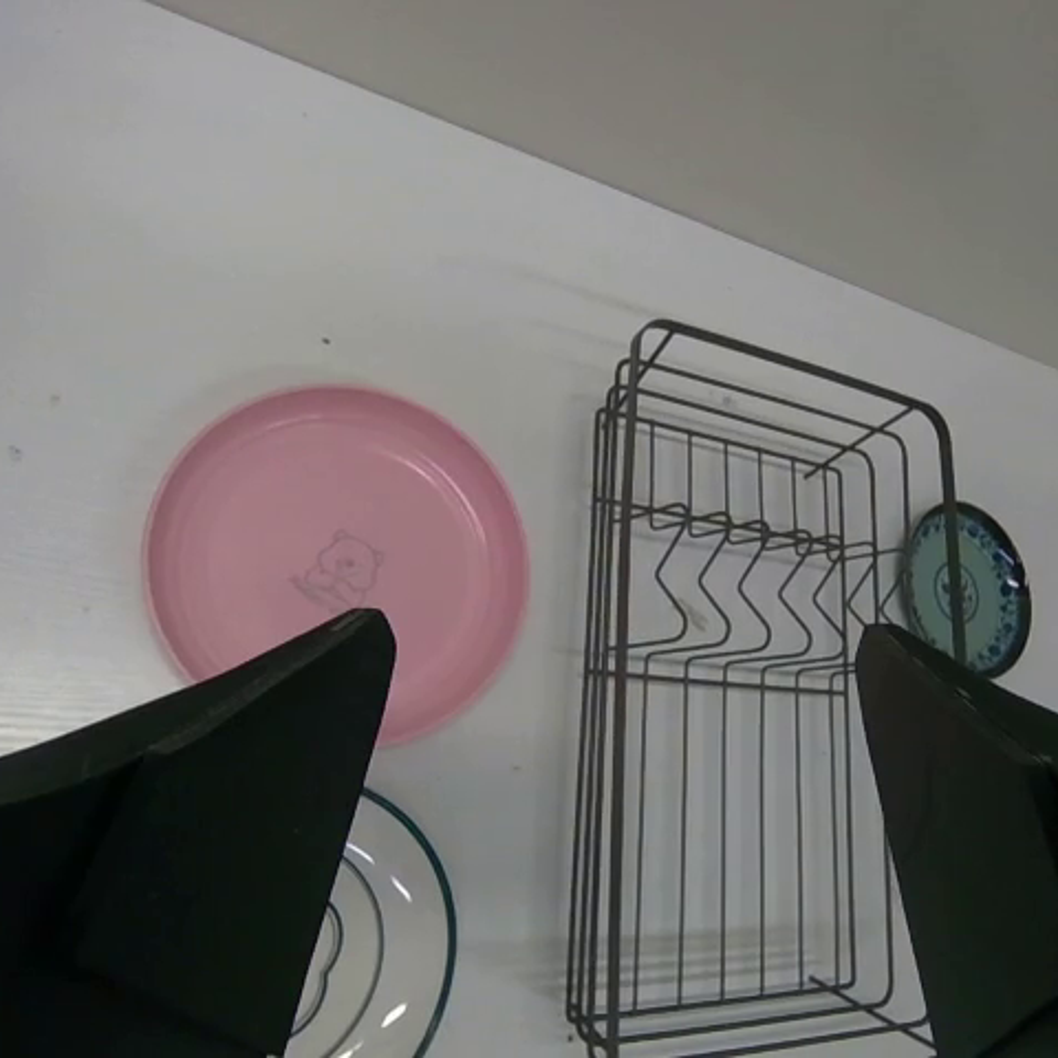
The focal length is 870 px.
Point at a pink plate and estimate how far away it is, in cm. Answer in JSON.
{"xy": [325, 501], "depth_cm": 47.8}
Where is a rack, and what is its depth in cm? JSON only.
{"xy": [735, 913], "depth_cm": 55.7}
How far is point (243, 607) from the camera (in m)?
0.445
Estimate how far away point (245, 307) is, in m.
0.485
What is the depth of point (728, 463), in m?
0.637
